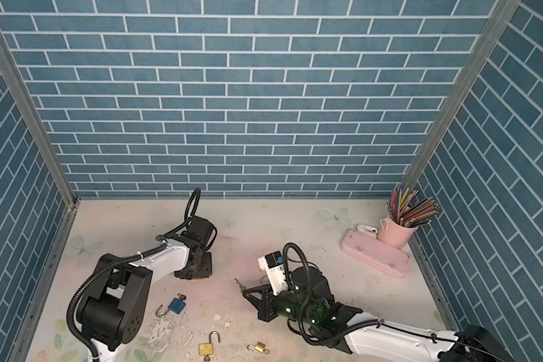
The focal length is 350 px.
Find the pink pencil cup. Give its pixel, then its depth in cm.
(399, 237), 105.9 cm
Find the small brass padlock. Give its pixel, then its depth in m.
(260, 347), 0.892 m
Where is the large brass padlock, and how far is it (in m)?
(205, 349), 0.890 m
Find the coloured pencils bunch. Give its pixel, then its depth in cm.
(404, 206), 105.2 cm
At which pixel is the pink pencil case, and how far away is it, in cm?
(368, 248), 108.0 cm
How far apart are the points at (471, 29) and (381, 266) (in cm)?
64.7
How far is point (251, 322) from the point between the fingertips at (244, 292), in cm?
14.0
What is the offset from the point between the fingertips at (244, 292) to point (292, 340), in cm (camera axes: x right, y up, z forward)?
13.1, -13.7, 6.4
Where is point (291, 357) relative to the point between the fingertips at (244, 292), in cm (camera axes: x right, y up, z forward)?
12.3, -17.0, 3.6
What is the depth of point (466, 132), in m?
0.948
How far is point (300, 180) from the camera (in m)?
1.215
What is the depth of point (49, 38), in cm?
85.5
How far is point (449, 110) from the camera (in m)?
0.995
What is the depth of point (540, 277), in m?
0.724
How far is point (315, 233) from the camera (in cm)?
114.0
